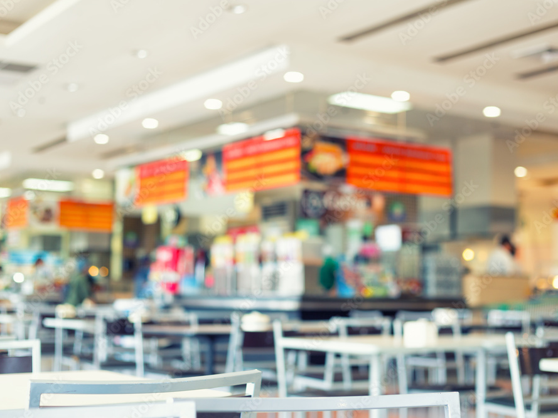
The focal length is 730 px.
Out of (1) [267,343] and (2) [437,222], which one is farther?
(2) [437,222]

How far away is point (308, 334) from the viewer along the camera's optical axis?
183 inches

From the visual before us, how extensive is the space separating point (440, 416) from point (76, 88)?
14.4ft

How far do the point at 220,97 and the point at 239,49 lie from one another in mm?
735

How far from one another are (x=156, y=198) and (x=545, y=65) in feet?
13.6

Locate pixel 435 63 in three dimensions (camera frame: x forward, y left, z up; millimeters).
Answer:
(5996, -1296, 1203)

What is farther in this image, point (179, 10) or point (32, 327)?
point (32, 327)

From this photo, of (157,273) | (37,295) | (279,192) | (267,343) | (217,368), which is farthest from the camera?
(37,295)

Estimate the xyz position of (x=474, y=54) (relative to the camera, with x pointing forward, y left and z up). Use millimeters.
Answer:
(5749, -1547, 1224)

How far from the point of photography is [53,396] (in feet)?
5.44

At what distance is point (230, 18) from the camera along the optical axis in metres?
5.03

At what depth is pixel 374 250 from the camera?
30.3 feet

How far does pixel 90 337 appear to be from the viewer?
6296 mm

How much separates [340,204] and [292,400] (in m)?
6.43

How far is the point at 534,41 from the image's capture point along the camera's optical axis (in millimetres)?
5450

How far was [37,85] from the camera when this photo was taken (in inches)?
268

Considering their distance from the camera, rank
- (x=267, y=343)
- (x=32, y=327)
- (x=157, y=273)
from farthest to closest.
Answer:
1. (x=157, y=273)
2. (x=32, y=327)
3. (x=267, y=343)

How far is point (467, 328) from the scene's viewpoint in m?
5.71

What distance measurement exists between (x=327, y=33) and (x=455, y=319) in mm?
2269

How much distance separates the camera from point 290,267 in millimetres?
6605

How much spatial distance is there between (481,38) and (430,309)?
112 inches

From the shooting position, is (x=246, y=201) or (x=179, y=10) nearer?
(x=179, y=10)

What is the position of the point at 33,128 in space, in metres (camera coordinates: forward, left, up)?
(8.77, 2.94, 0.96)
